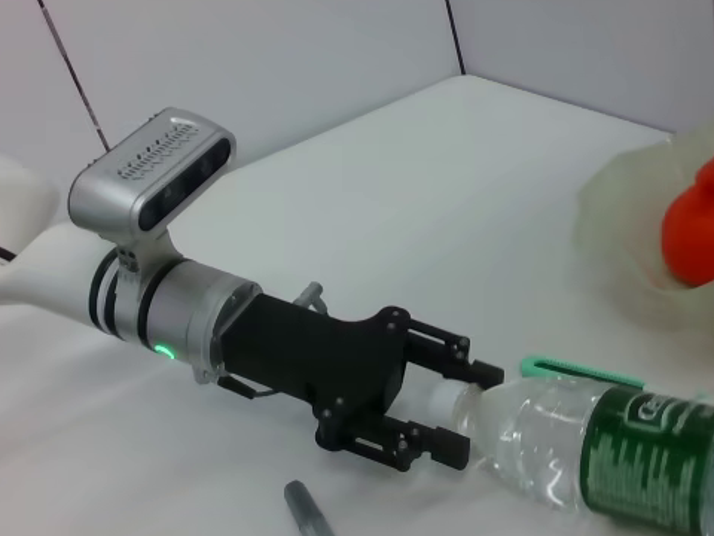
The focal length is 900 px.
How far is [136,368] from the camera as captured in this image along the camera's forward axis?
0.666 metres

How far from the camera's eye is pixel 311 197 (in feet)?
2.784

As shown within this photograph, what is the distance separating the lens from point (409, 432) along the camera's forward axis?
0.446 m

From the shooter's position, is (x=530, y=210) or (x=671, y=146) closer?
(x=671, y=146)

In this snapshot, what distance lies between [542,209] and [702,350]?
224mm

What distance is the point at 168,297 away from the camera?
1.610ft

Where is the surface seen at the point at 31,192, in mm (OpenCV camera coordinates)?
(-193, -45, 548)

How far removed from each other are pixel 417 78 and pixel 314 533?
2.172ft

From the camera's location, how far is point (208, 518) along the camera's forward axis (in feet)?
1.655

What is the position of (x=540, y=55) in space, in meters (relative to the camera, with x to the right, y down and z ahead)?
(0.180, -0.208, 0.878)

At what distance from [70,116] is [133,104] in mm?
60

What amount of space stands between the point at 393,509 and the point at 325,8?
24.22 inches

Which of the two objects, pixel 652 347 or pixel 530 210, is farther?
pixel 530 210

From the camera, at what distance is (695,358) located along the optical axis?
19.89 inches

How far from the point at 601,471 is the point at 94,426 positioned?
358mm

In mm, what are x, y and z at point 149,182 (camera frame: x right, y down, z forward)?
(-102, -42, 447)

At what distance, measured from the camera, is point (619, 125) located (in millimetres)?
796

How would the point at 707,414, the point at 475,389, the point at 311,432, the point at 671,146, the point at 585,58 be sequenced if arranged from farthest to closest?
the point at 585,58
the point at 671,146
the point at 311,432
the point at 475,389
the point at 707,414

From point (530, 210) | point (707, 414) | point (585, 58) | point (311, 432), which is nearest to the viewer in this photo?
point (707, 414)

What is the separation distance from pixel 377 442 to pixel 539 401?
0.274 feet

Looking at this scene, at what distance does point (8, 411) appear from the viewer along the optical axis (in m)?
0.662

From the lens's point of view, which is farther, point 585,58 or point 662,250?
point 585,58

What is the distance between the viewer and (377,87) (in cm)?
99.8
